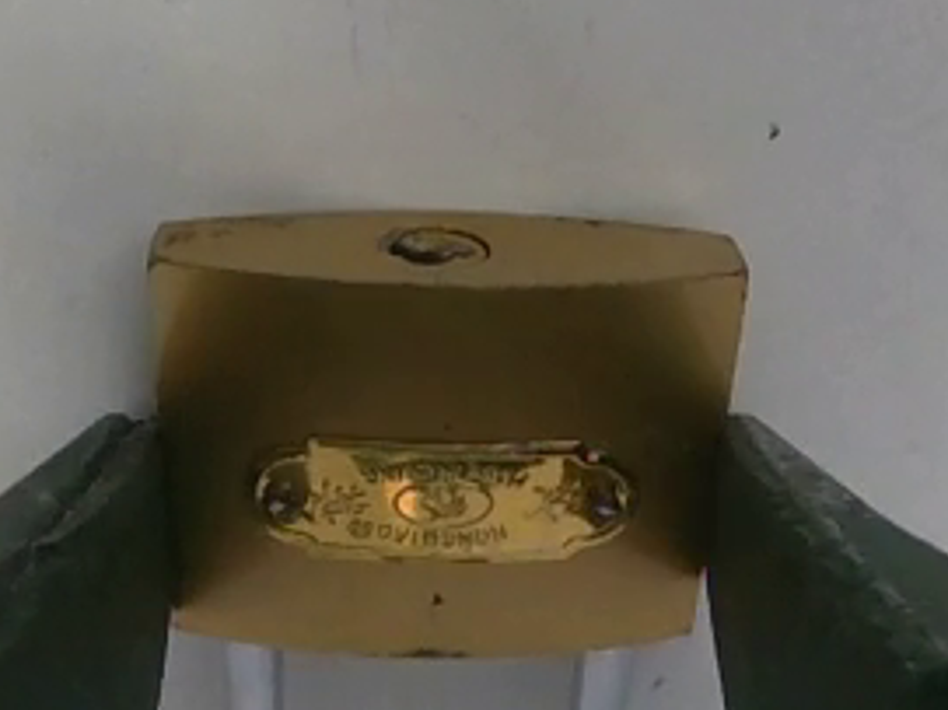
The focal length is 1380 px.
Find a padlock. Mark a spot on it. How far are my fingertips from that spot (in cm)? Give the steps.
Where the fingertips would meet: at (446, 453), depth ~ 14.9 cm
Padlock: at (439, 421), depth ~ 12.8 cm
Ahead = object depth - fingertip depth = 12.8 - 14.9 = -2.1 cm
Right of the fingertips ~ -0.1 cm
Down from the fingertips ~ -0.5 cm
Total distance = sqrt(ahead**2 + right**2 + down**2) = sqrt((-2.1)**2 + (-0.1)**2 + (-0.5)**2) = 2.2 cm
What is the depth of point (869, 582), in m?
0.097
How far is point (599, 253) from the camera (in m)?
0.131
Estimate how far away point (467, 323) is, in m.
0.124
